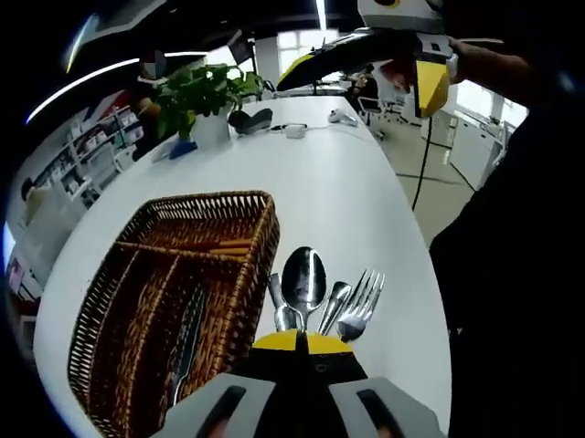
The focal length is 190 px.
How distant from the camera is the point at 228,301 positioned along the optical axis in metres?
0.18

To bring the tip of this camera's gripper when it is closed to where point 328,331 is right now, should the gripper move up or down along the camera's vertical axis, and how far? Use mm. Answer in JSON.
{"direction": "down", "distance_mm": 35}

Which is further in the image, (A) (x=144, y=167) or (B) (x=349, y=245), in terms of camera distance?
(A) (x=144, y=167)

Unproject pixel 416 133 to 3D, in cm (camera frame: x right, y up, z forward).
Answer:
(208.7, 190.3, 273.6)

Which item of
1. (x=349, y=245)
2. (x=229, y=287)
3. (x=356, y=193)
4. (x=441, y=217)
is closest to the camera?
(x=229, y=287)

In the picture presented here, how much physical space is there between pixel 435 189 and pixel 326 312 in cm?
193.9

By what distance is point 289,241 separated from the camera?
0.24 metres

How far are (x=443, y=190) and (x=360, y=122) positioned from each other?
1502 mm

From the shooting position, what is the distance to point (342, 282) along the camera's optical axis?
0.19 m

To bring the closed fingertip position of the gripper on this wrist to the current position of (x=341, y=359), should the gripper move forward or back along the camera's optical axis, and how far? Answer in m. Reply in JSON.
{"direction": "back", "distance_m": 0.053}

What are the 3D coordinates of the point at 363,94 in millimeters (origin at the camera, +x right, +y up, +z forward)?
(821, 1945, 2011)

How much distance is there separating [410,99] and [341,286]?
14.241 ft

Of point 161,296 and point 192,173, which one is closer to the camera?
point 161,296

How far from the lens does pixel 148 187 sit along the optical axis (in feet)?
1.36

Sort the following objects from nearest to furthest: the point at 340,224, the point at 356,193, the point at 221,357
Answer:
the point at 221,357 < the point at 340,224 < the point at 356,193

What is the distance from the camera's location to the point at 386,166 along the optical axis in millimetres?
356

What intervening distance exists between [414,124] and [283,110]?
388.8 centimetres

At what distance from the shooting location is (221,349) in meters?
0.10

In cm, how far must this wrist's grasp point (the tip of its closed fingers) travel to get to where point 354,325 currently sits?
6.6

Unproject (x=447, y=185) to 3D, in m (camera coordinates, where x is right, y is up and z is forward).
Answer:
(1.523, 0.539, 1.567)

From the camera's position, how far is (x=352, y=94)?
2111 mm

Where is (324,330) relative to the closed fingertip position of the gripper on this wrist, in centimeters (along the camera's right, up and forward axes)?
(2.2, -3.4, 3.3)

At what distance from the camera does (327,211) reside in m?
0.27

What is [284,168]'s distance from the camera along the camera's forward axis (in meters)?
0.37

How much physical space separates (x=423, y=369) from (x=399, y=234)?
166mm

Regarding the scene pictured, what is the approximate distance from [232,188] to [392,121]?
4223mm

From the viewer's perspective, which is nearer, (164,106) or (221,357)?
(221,357)
